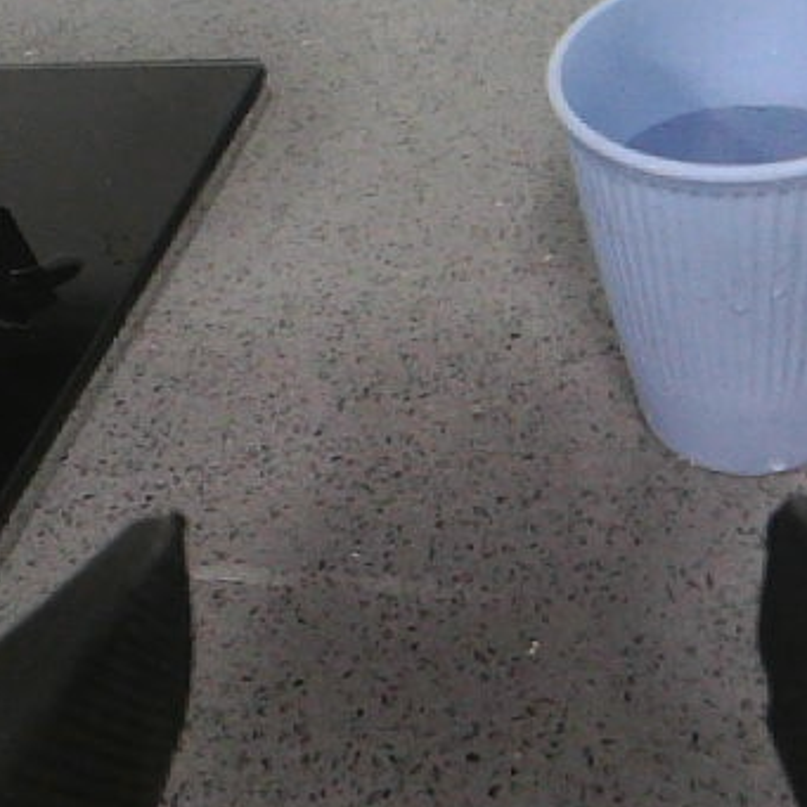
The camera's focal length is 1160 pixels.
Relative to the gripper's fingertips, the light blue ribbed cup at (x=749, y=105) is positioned 6.8cm right, 0.9cm up and 18.4cm forward.
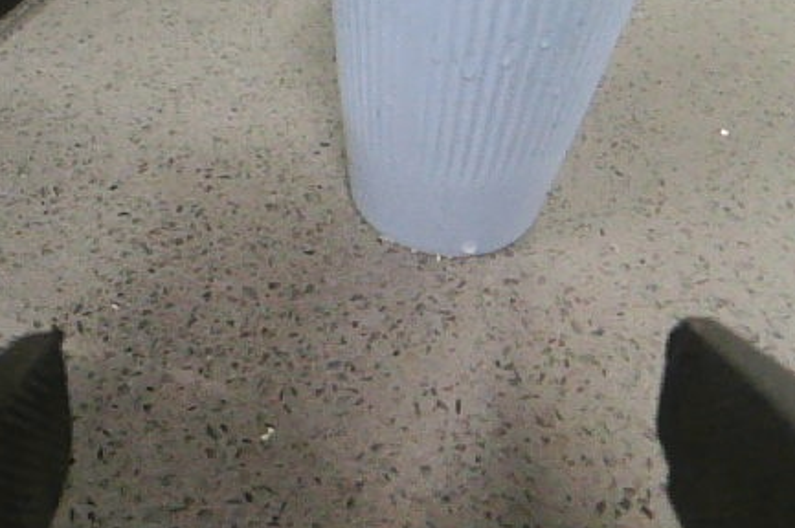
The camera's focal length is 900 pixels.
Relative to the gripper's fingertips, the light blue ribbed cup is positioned 1.7cm right, 2.9cm up and 8.0cm forward.
